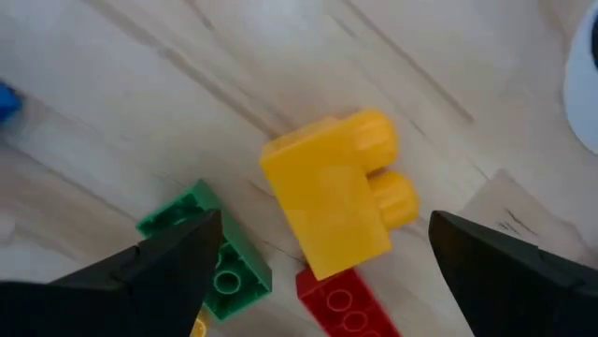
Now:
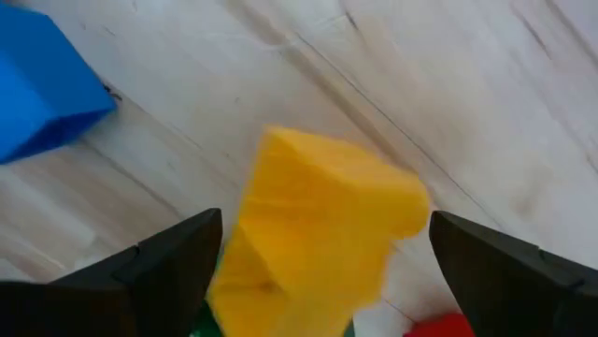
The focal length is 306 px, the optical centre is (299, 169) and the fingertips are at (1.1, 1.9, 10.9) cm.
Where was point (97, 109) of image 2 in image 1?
[4, 105]
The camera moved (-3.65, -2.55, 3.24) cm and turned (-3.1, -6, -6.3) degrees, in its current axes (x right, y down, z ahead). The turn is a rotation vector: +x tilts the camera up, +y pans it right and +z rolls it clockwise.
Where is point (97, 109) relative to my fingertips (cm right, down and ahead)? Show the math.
In image 1: (4, 105)
Lens distortion: small
With the camera's turn undone = (4, 105) rotated by (3.1, 6, 6.3) degrees = (65, 66)
Parallax in y = 66 − 109 = -43 px
Pixels from centre = 66 − 169 = -103 px
Depth = (focal length × move down − pixels from centre × move ahead) ÷ parallax = (306 × (-2.55) − (-103) × 3.24) ÷ (-43) = (-780.3 − (-333.72)) ÷ (-43) = -446.58 ÷ (-43) = 10.4 cm
Right of the camera = (x − centre x) × depth ÷ focal length = (97 − 299) × 10.4 ÷ 306 = -6.9 cm
Down from the camera = (y − centre y) × depth ÷ focal length = (109 − 169) × 10.4 ÷ 306 = -2.0 cm
From the fingertips = (right, down, depth) − fingertips = (-6.9, -2.0, 10.4) − (1.1, 1.9, 10.9) = (-8.0, -3.9, -0.5) cm
Is that point where the fingertips would close? no
